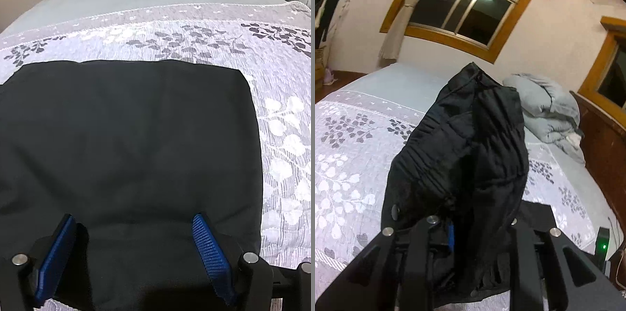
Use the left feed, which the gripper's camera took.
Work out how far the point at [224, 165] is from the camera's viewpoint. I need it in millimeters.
Estimated at 140 millimetres.
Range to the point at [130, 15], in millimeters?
478 millimetres or so.
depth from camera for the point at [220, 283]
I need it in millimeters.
It's roughly 70 millimetres from the lens.
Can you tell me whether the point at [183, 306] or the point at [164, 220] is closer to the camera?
The point at [183, 306], it seems.
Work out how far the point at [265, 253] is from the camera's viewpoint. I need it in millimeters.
136 millimetres, roughly.
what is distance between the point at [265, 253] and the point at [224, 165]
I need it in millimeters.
Close to 78 millimetres.
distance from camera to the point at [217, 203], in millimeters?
Roughly 129 millimetres.
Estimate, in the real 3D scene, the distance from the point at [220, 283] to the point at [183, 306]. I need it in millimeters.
Roughly 45 millimetres in a straight line.
